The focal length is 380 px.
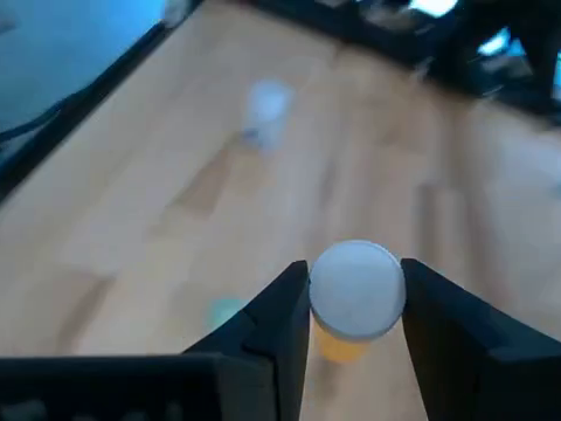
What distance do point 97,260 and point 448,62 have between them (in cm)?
49.3

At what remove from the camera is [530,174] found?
1.454 ft

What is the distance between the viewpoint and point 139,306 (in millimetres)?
259

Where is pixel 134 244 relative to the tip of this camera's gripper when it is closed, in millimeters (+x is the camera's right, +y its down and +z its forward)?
(-126, 6, 177)

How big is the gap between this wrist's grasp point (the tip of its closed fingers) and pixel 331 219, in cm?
23.1

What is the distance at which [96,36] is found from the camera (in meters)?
0.419

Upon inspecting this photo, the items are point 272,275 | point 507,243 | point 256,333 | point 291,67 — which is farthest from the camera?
point 291,67

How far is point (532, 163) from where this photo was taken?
18.13 inches

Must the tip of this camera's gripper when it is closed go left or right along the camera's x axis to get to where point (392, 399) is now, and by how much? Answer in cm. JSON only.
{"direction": "right", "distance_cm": 5.4}

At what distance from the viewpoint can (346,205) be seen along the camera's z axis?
351 mm

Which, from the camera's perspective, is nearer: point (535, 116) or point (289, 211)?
point (289, 211)

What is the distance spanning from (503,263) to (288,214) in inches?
8.50

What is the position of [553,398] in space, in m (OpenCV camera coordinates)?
(0.032, 0.022, 0.041)

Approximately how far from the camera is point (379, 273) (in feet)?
0.312

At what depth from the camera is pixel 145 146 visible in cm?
34.2

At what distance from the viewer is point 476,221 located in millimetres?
375

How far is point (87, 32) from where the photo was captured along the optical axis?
420mm

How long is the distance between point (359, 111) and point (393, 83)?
9.7 cm

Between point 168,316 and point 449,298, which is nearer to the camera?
point 449,298

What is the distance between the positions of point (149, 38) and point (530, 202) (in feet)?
1.555

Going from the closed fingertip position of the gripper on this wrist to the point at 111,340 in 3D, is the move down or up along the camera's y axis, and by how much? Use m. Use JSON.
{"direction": "down", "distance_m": 0.061}

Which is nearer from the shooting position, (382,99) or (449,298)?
(449,298)

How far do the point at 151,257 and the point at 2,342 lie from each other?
92 mm

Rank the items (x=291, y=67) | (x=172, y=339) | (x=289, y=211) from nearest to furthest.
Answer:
(x=172, y=339), (x=289, y=211), (x=291, y=67)

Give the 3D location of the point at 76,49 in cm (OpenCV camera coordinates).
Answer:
(-20.2, -16.0, 39.9)

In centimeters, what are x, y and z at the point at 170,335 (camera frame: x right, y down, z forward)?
(-7.0, 8.0, 25.2)

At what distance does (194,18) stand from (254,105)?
17.0cm
